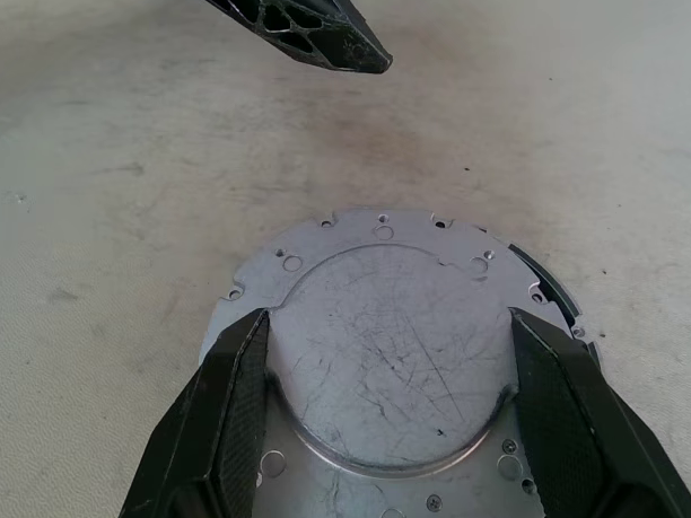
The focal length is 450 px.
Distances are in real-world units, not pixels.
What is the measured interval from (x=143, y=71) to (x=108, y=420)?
133mm

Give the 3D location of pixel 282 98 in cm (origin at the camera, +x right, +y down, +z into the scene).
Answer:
(-2.4, -6.1, 16.8)

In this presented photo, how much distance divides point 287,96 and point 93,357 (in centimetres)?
11.2

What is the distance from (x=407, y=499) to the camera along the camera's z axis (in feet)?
0.272

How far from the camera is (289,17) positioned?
0.102m

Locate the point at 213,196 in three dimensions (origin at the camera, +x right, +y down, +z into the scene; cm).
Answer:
(-4.3, -2.0, 14.4)

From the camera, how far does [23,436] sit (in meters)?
0.101

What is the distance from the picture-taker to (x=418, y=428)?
8.8 cm

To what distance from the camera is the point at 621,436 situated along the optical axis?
0.219ft

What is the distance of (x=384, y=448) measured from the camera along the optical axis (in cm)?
8.7

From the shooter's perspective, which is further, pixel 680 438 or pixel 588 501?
pixel 680 438

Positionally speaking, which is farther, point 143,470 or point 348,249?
point 348,249

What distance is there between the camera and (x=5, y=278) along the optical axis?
0.408ft

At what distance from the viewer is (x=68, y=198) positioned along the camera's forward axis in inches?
5.56

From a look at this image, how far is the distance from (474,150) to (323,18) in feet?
0.257

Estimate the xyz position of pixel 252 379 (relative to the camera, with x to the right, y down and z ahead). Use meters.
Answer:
(-0.018, 0.024, 0.087)

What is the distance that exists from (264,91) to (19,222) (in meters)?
0.094

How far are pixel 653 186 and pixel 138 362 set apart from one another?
0.544 feet

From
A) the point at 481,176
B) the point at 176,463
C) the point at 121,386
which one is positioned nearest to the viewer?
the point at 176,463

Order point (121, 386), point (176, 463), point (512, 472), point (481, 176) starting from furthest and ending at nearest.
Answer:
point (481, 176) → point (121, 386) → point (512, 472) → point (176, 463)

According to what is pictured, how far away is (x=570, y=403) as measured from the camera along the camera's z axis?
2.88 inches

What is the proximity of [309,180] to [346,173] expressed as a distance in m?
0.012

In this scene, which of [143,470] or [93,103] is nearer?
[143,470]
